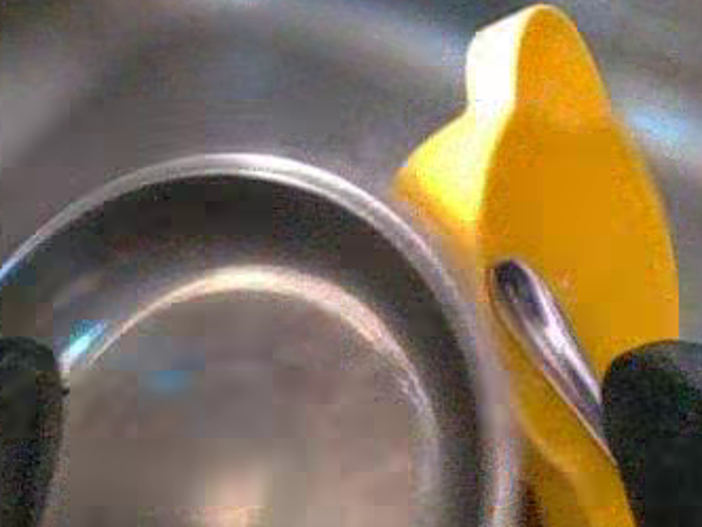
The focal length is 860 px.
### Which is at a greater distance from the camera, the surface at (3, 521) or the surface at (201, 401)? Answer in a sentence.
The surface at (201, 401), it's more distant.

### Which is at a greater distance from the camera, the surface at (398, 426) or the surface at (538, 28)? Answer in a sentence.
The surface at (538, 28), it's more distant.

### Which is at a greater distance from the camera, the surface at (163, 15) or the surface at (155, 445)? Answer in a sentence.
The surface at (163, 15), it's more distant.

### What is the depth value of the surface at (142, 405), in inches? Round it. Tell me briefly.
About 8 inches.

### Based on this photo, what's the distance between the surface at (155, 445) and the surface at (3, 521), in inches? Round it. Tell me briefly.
Roughly 5 inches in a straight line.

